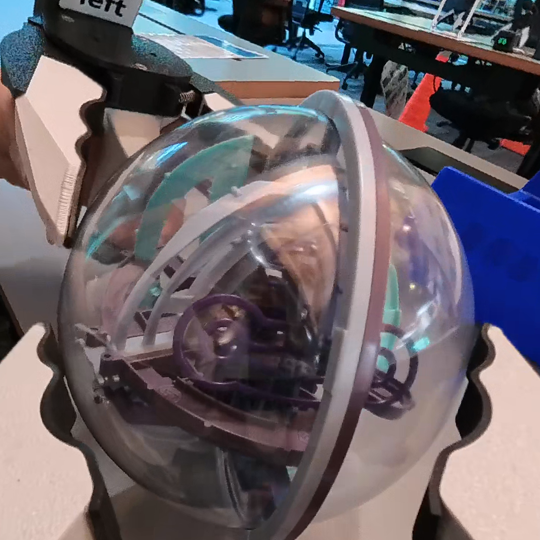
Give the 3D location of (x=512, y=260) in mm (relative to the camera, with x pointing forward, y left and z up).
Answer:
(310, -179, 4)

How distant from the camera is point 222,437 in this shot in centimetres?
9.6

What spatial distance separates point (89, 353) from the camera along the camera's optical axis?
11.0 cm

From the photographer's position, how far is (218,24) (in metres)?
4.07

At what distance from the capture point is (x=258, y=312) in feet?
0.33

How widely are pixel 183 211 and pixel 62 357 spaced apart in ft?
0.18

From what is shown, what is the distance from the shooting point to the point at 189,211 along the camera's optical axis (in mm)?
114

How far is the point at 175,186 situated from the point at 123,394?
0.06 metres

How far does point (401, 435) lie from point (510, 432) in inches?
1.19

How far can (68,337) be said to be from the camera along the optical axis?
11.6 centimetres

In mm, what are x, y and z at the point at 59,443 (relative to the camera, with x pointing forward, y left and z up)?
(73, 41, -34)

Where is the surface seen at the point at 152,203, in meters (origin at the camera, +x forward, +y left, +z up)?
(0.120, 0.034, 0.017)

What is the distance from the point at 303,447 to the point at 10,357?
77 millimetres

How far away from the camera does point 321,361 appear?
9.4cm

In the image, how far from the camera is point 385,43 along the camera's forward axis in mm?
2160

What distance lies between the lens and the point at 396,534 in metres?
0.18
